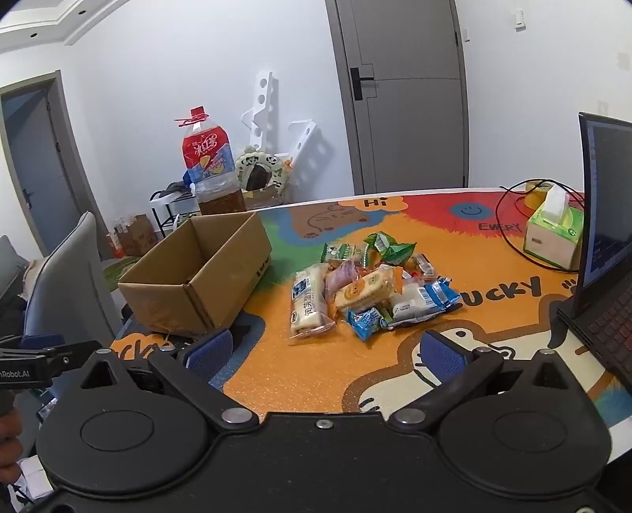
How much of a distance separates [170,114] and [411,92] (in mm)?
1795

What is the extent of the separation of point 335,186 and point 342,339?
1.91 m

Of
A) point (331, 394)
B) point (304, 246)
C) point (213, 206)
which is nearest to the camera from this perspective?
point (331, 394)

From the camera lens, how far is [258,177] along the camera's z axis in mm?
1806

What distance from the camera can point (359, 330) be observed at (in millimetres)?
329

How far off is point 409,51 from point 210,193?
175.2 centimetres

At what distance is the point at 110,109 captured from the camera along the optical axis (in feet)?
5.95

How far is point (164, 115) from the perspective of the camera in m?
1.87

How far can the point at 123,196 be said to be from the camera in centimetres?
230.0

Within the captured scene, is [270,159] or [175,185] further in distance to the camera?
[175,185]

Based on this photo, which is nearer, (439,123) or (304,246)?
(304,246)

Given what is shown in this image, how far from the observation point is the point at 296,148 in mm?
1883

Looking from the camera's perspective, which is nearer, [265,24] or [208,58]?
[265,24]

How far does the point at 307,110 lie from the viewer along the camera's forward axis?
184.3 cm

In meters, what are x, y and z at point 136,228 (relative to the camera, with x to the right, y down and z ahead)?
(-1.706, -0.288, 2.279)

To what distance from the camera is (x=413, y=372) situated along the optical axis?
0.29 m

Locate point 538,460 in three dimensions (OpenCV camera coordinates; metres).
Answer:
(0.040, 0.038, 0.035)

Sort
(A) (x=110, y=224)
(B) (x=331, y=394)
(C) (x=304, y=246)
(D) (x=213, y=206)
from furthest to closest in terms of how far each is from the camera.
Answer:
(A) (x=110, y=224) → (D) (x=213, y=206) → (C) (x=304, y=246) → (B) (x=331, y=394)

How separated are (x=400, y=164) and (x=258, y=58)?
1259 mm

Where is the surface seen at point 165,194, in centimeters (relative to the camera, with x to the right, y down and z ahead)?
(-126.5, -52.7, 207.1)

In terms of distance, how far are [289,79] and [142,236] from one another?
1.86 m

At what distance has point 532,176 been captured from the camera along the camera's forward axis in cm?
107.7

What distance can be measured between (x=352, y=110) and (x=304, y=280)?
1767 mm
